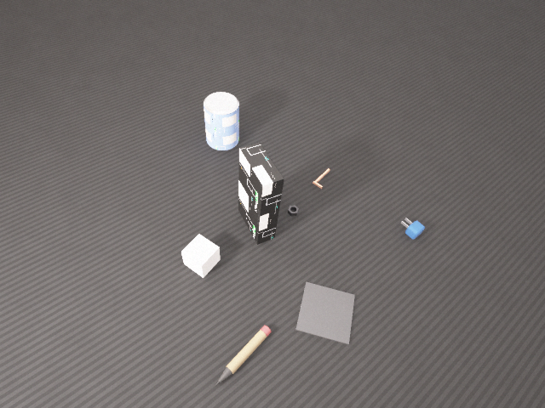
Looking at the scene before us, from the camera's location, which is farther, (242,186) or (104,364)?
(242,186)

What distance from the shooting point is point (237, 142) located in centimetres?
83.8

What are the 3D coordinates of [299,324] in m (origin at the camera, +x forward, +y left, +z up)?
(0.601, -0.044, -0.197)

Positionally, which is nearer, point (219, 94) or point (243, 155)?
point (243, 155)

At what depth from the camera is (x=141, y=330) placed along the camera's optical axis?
1.895 feet

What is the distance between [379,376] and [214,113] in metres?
0.563

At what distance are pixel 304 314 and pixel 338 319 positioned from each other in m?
0.057

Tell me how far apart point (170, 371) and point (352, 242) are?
0.389 m

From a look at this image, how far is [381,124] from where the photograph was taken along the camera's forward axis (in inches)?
36.85

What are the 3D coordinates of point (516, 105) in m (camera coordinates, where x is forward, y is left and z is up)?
(1.036, -0.689, 0.278)

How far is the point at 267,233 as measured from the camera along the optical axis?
0.674m

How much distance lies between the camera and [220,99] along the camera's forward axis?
769 millimetres

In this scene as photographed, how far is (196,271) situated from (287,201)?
238 mm

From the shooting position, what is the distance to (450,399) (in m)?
0.552

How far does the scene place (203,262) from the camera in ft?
1.996

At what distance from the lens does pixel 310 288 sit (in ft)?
2.103

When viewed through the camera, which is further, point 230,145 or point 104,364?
point 230,145
